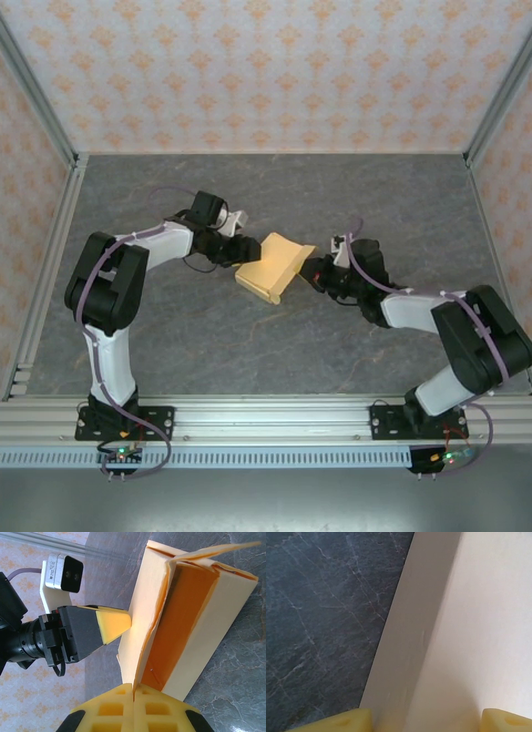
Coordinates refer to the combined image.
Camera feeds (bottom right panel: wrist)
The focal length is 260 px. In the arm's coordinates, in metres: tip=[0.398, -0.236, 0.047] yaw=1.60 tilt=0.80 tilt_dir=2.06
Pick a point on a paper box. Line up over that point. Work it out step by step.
Paper box: at (512, 617)
Where the gripper would land: (426, 720)
Gap right in the image ~ 0.029 m
Gap up in the image ~ 0.036 m
Image right, in the arm's axes = (cos(yaw), sin(yaw)) = (cos(1.60), sin(1.60)) = (-0.029, 1.000)
Image up, in the arm's axes = (-sin(yaw), cos(yaw)) = (-1.000, -0.029)
Move = gap right * image right + gap up * image up = 0.029 * (-0.029, 1.000) + 0.036 * (-1.000, -0.029) = (-0.037, 0.028) m
Target = tip + move = (0.398, -0.236) + (-0.037, 0.028) = (0.361, -0.208) m
Distance to move = sqrt((-0.037)**2 + 0.028**2) = 0.046 m
Lined up before moving (within 0.02 m)? 0.046 >= 0.02, so no
